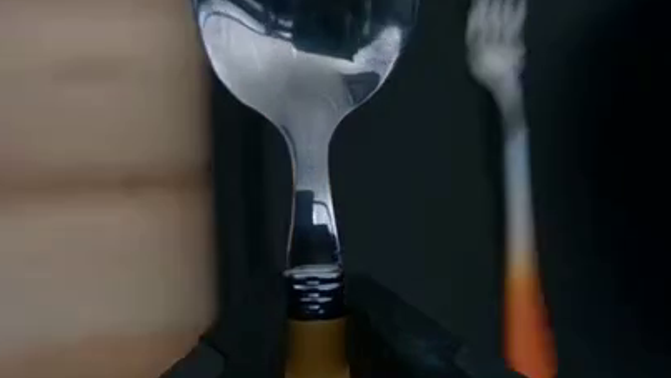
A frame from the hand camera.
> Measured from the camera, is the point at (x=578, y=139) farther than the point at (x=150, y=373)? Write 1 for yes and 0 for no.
1
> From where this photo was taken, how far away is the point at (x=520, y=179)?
about 237 millimetres
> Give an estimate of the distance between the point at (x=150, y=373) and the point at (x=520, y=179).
about 167 millimetres
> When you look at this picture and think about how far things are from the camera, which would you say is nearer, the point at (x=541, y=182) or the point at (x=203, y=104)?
the point at (x=203, y=104)
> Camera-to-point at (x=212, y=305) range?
about 190 millimetres
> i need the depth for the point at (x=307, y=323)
about 97 millimetres
